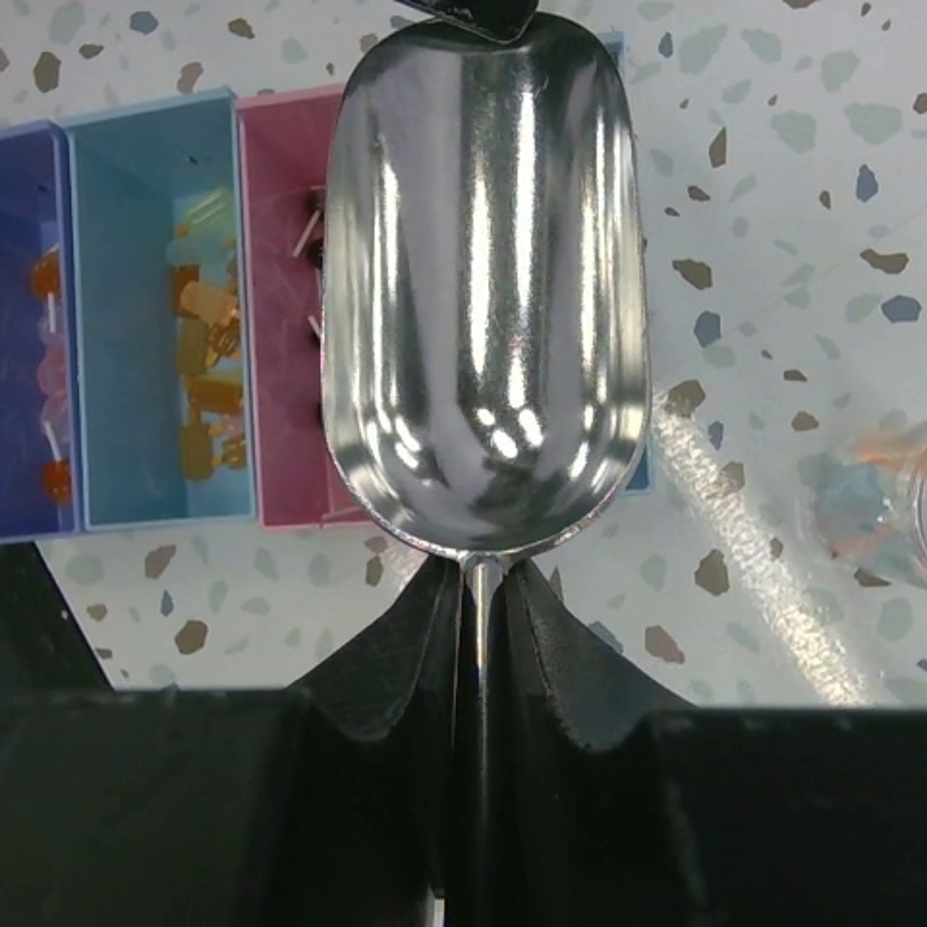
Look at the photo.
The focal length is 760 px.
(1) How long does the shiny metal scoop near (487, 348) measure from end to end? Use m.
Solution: About 0.087m.
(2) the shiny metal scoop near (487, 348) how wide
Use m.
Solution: About 0.055m.
